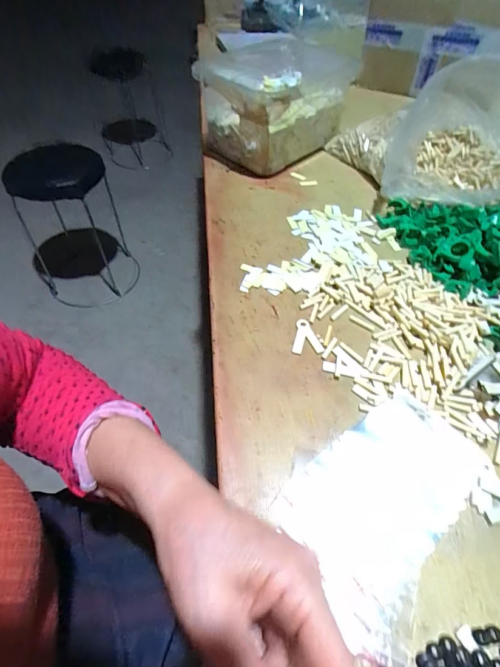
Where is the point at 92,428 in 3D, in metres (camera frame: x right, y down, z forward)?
(-0.113, 0.068, 0.262)

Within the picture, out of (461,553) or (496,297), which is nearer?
(461,553)

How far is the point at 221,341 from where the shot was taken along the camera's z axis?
1.237 ft

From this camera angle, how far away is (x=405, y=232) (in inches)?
18.62

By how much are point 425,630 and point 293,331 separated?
255 millimetres

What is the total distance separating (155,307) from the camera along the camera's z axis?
1316 millimetres

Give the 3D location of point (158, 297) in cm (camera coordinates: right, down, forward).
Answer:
(-34.2, -13.4, 136.1)

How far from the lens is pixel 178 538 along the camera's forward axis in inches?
7.50

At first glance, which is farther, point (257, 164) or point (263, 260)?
point (257, 164)

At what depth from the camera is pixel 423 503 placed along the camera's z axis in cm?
28.0

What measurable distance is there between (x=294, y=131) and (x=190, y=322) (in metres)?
0.838

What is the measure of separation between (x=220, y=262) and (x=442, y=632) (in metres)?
0.392

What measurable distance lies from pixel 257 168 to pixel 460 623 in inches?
23.62

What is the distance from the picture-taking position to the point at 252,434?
0.314 meters

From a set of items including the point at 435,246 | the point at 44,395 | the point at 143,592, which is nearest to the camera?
the point at 44,395

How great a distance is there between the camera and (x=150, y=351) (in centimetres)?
137.0

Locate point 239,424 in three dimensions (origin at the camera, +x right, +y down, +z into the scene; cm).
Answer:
(-0.9, 7.9, 31.9)

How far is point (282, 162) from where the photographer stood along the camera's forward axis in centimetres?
59.2

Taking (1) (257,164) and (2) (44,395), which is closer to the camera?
(2) (44,395)

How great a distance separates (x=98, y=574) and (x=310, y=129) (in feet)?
2.156

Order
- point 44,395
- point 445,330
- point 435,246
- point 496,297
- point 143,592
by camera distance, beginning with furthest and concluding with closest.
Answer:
point 435,246
point 496,297
point 445,330
point 143,592
point 44,395

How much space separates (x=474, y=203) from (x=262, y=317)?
332 millimetres

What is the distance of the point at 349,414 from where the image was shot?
32.9cm
